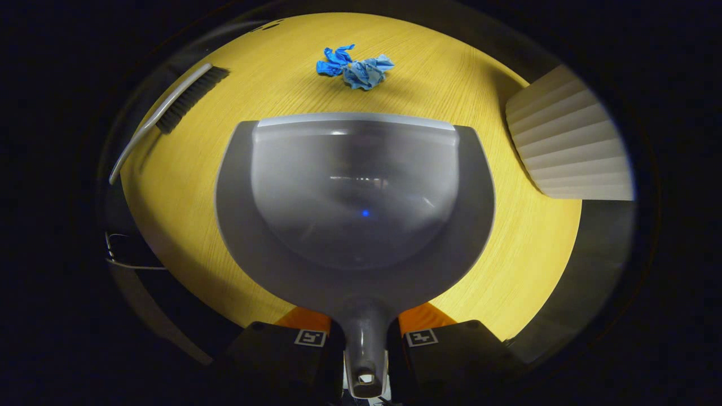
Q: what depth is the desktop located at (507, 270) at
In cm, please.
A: 14.9
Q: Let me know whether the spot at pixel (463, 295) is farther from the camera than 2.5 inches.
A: yep
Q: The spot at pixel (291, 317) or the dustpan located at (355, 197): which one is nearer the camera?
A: spot at pixel (291, 317)
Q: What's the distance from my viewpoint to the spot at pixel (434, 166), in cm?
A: 13.6
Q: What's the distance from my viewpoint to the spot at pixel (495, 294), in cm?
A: 14.8
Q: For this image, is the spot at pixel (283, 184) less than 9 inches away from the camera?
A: yep
